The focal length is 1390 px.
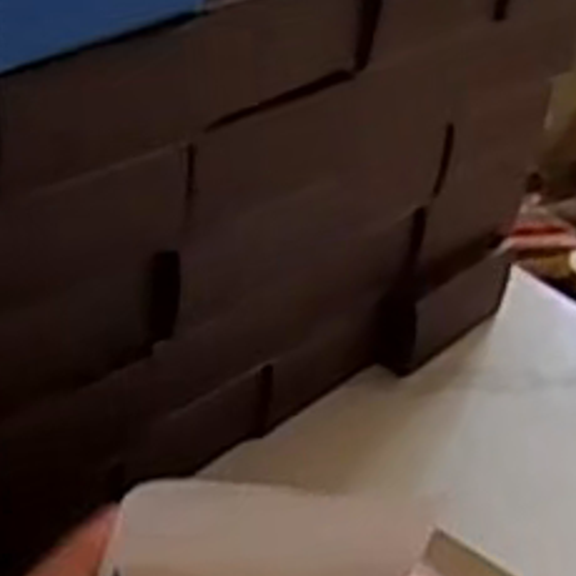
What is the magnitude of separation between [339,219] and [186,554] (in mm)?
263

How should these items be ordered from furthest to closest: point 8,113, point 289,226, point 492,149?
point 492,149 → point 289,226 → point 8,113

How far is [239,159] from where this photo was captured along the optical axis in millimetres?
508

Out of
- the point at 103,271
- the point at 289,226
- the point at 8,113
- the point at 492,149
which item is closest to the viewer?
the point at 8,113

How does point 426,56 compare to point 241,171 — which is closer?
point 241,171

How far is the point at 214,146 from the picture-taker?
1.618 feet

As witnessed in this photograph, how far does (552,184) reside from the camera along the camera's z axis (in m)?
1.133

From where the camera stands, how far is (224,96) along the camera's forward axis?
485 millimetres

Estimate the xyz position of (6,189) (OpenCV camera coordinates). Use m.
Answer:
(-0.086, -0.030, 0.426)

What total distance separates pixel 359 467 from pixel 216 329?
0.111 metres

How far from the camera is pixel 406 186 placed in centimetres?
62.5

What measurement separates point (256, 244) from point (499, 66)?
0.153 m

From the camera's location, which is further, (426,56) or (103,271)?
(426,56)

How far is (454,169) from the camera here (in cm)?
64.3

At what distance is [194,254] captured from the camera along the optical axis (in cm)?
51.5

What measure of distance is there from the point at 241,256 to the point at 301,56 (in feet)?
0.271

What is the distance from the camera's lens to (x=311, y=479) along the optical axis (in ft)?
2.007

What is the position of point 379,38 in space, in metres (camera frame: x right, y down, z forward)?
(0.035, -0.097, 0.536)

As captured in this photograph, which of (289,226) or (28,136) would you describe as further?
(289,226)

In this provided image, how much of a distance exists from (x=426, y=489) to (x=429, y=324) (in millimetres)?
94

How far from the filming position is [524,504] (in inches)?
24.35

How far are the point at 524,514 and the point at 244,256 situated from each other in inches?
7.02

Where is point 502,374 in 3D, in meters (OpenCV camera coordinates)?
(0.106, 0.043, 0.688)
